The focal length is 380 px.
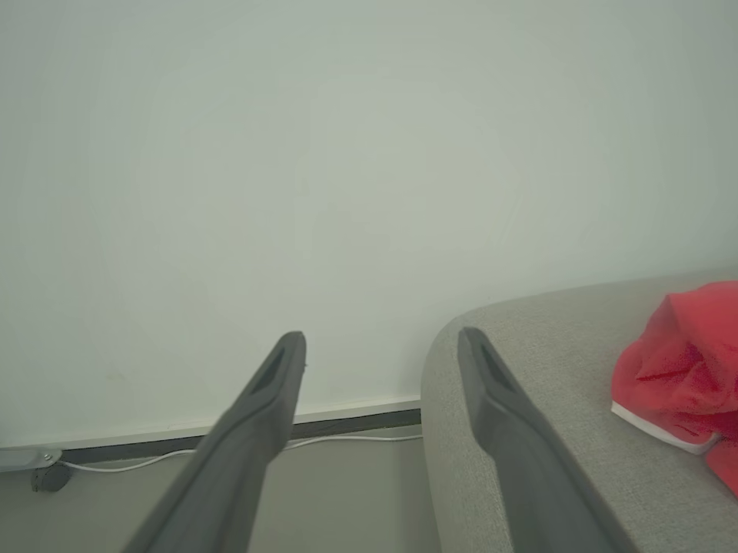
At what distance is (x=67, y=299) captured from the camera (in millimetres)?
645

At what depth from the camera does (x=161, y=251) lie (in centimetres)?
61.5

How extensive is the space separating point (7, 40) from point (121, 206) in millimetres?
237

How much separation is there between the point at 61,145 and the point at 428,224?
0.539 metres

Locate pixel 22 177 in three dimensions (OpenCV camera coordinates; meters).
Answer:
(-0.505, -0.145, 0.560)

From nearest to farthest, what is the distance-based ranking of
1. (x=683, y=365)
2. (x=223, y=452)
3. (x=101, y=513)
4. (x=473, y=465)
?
(x=223, y=452) < (x=683, y=365) < (x=473, y=465) < (x=101, y=513)

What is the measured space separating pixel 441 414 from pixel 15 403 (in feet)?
2.858

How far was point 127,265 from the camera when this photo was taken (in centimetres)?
62.2

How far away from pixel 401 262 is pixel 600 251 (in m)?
0.332

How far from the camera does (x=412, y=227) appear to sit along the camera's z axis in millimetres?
606

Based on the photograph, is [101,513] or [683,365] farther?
[101,513]

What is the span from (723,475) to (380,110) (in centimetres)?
51.3

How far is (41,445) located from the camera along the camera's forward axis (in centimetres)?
77.8

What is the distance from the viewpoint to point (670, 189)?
580 millimetres

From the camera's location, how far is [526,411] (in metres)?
0.078

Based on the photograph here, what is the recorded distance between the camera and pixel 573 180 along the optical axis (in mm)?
575

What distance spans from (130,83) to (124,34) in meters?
0.056

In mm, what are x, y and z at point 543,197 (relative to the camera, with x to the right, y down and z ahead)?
(266, -121, 587)

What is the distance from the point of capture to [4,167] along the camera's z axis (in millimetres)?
553

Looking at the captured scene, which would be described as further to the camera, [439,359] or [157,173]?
[157,173]

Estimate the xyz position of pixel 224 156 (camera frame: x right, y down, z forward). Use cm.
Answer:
(-20.4, -17.0, 55.6)

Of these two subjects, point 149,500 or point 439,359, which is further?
point 149,500

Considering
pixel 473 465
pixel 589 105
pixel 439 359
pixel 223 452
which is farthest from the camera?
pixel 589 105
